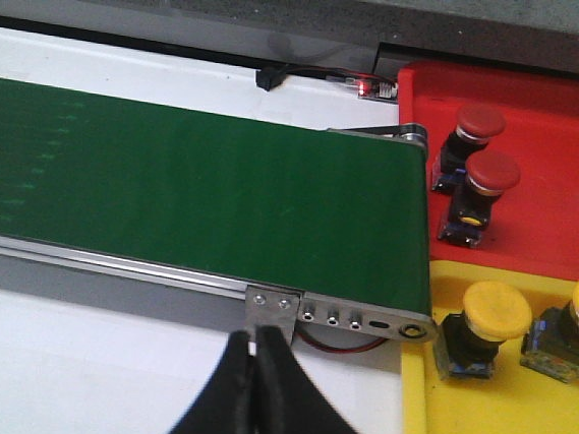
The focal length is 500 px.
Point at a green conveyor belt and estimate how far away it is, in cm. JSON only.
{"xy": [312, 210], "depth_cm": 34.1}
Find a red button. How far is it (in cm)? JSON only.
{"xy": [482, 121], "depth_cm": 39.5}
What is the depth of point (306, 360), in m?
0.347
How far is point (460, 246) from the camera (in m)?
0.412
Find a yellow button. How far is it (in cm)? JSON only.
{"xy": [499, 312], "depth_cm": 28.6}
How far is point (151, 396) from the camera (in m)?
0.326
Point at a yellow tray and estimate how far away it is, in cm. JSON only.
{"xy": [503, 431], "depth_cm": 31.8}
